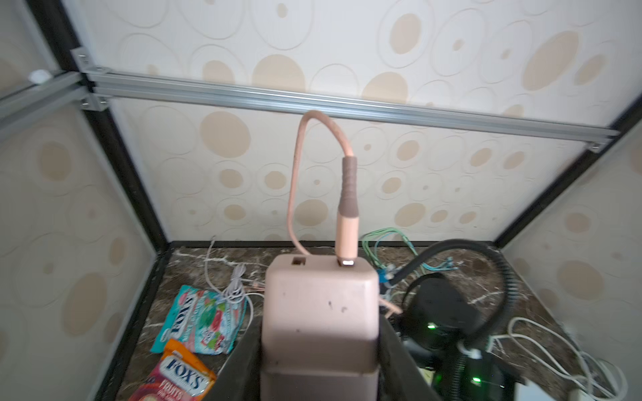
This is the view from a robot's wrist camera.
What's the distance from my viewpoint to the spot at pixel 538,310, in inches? about 26.7 inches
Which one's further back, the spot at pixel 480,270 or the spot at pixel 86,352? the spot at pixel 480,270
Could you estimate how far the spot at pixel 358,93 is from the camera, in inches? about 18.5 inches
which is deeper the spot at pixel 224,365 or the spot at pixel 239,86 the spot at pixel 239,86
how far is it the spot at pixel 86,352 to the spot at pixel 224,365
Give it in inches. about 23.4 inches
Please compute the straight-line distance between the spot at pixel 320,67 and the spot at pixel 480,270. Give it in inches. about 30.7 inches
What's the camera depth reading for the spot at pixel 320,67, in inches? about 16.9 inches
